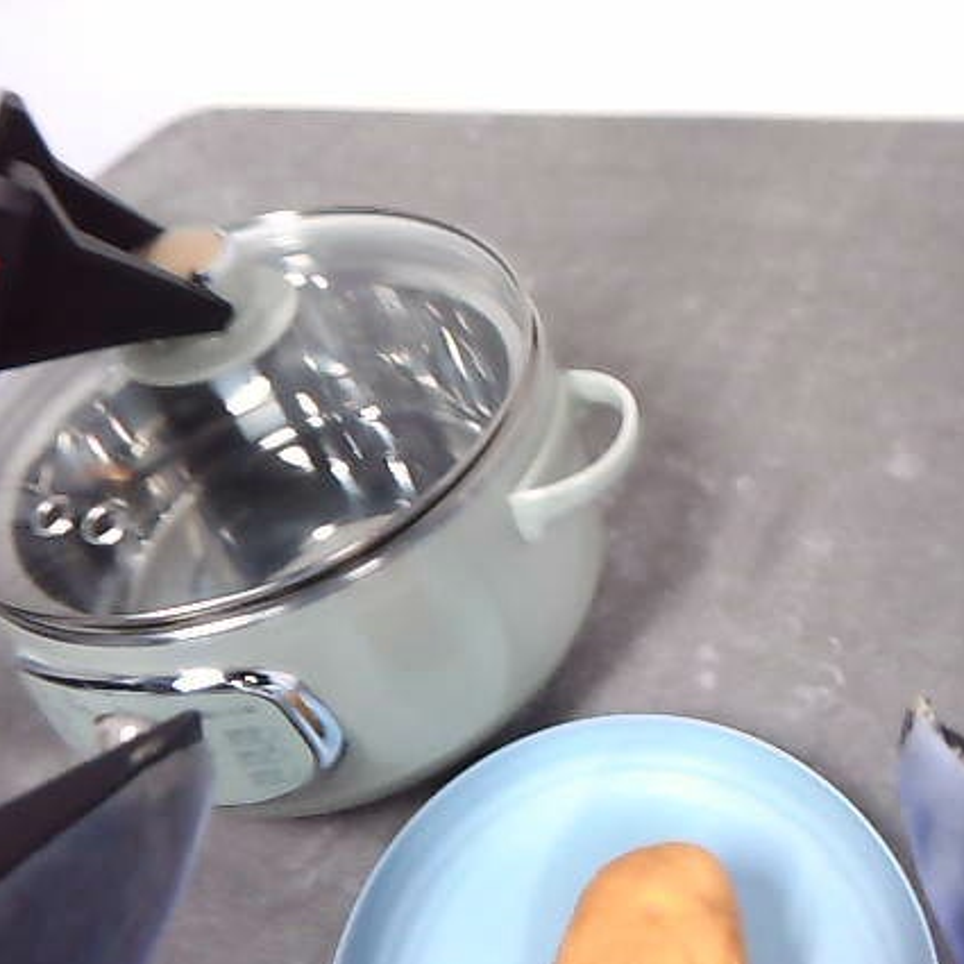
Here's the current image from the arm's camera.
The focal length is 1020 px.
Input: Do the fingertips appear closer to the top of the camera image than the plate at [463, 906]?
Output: yes
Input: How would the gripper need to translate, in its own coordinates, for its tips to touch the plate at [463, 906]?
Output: 34 millimeters left, then 193 millimeters down, then 192 millimeters forward
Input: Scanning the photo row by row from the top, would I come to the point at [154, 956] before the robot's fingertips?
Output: no
